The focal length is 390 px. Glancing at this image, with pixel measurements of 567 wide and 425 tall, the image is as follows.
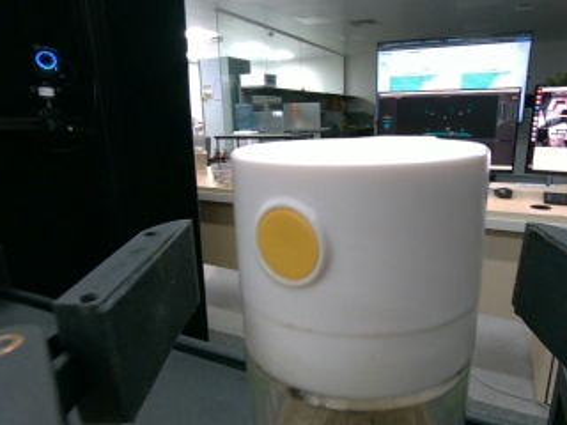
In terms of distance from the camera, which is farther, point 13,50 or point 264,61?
point 264,61

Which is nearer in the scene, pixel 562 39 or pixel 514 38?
pixel 514 38

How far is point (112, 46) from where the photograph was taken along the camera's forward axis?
115.1 cm

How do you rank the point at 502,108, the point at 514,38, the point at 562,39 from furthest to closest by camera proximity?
the point at 562,39, the point at 514,38, the point at 502,108

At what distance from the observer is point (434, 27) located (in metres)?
5.027

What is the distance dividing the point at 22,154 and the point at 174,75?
1.588 ft

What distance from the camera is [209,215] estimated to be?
5.595ft

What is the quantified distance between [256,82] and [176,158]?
3886mm

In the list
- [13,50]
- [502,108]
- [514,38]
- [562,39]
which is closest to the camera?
[13,50]

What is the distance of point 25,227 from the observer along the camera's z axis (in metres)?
1.175

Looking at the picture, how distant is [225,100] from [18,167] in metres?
3.402

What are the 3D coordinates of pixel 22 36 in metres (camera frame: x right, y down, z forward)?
(-0.699, -0.475, 1.098)

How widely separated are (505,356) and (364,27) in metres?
5.010

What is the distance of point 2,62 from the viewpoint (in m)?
1.076

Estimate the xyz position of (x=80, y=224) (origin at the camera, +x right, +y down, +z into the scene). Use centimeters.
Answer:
(-64.1, 3.7, 128.4)

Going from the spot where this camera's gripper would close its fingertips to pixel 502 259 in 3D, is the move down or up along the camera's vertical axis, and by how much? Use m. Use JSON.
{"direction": "down", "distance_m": 0.135}

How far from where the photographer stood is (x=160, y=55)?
3.729 feet

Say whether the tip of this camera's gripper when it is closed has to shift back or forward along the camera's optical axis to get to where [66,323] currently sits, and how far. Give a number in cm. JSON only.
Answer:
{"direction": "back", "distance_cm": 4.4}

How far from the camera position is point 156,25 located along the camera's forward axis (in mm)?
1116

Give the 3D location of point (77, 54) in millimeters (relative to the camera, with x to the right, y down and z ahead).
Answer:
(-583, -451, 1146)

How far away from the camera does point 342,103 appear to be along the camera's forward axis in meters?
6.057

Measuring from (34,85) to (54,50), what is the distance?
111 mm

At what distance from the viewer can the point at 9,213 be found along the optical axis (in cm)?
114.4

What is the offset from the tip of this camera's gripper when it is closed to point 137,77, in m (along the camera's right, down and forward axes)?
(-0.442, -0.403, 1.052)

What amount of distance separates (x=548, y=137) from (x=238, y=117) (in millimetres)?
3582

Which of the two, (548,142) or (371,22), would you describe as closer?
(548,142)

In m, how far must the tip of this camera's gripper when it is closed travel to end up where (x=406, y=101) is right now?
1.648
